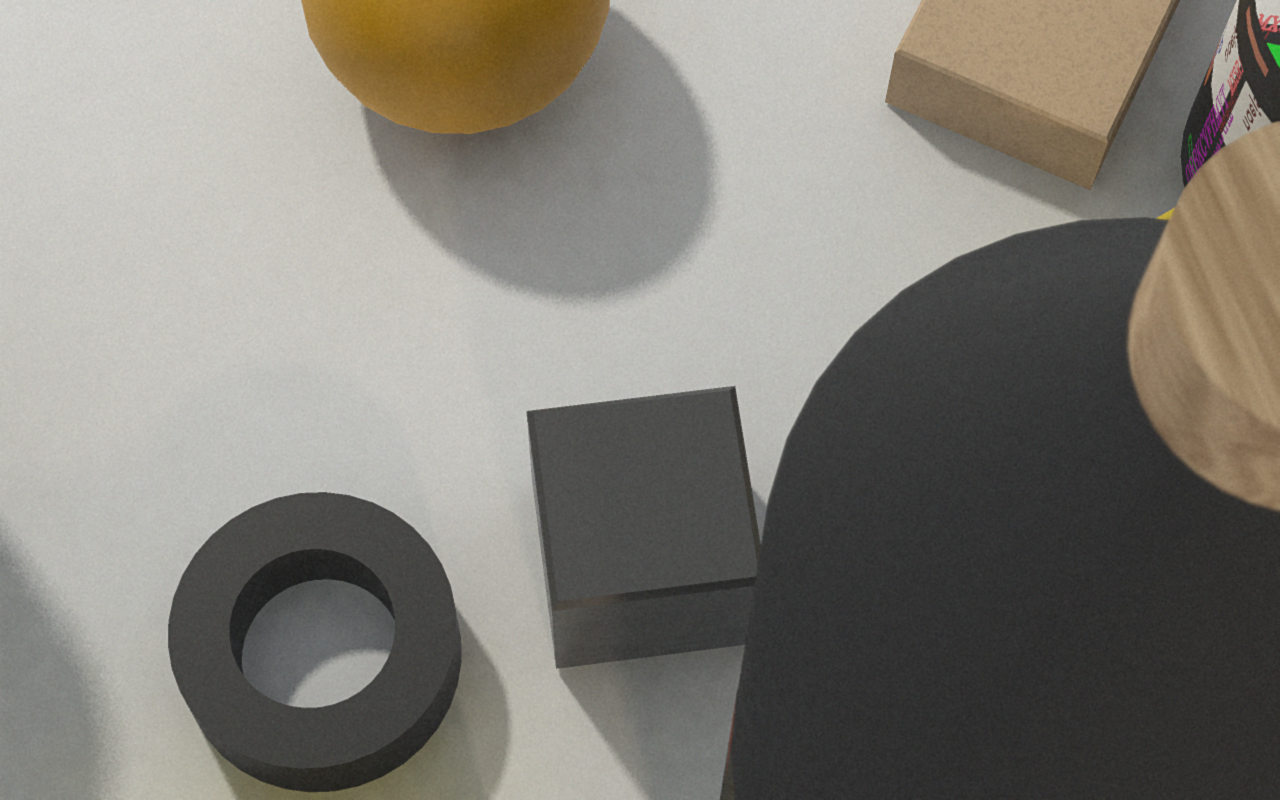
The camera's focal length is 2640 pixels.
[INFO] pixel <808, 191> z distance from camera: 56.7cm
[INFO] the block near <644, 525> z distance from camera: 49.5cm
[INFO] pixel <769, 690> z distance from camera: 29.5cm
[INFO] pixel <33, 588> z distance from camera: 53.2cm
[INFO] pixel <239, 68> z distance from camera: 57.7cm
[INFO] pixel <737, 155> z distance from camera: 57.0cm
[INFO] estimated depth of pixel <1073, 696>: 25.3cm
[INFO] pixel <321, 508> distance to camera: 51.8cm
